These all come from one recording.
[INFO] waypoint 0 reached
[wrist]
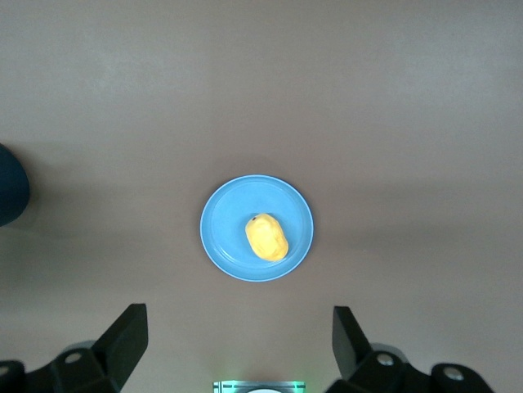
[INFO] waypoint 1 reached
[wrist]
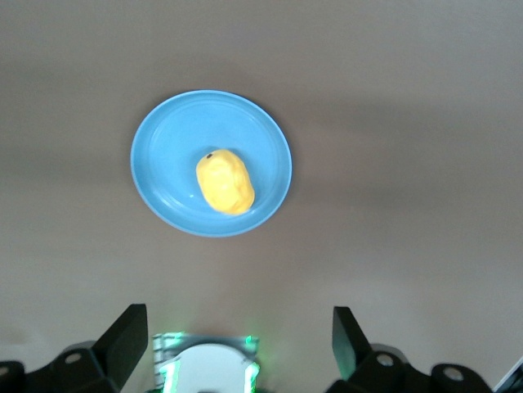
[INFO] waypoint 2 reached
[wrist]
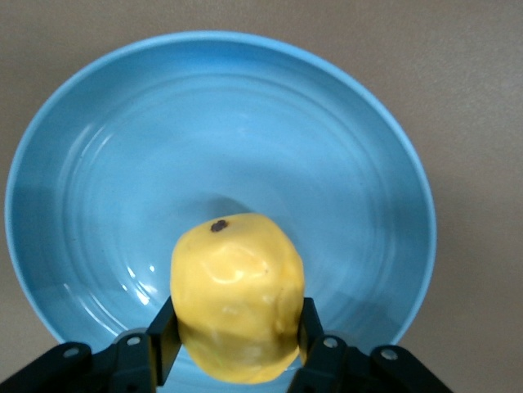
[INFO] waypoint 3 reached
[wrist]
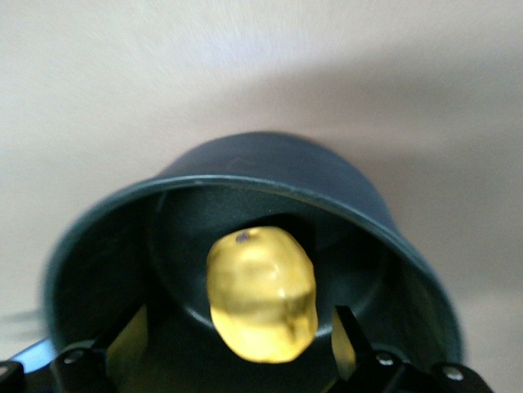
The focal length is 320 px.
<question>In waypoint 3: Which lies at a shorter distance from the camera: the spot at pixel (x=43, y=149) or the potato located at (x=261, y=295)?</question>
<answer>the potato located at (x=261, y=295)</answer>
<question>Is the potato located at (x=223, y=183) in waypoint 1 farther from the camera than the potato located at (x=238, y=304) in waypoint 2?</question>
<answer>yes</answer>
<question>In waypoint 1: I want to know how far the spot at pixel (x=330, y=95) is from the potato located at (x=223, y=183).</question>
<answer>16.0 cm</answer>
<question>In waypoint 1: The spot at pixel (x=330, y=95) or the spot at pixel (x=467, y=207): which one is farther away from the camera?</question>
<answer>the spot at pixel (x=467, y=207)</answer>
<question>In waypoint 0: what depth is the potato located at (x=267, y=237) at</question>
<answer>52.9 cm</answer>
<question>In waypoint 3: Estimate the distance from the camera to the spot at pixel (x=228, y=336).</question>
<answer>16.2 cm</answer>
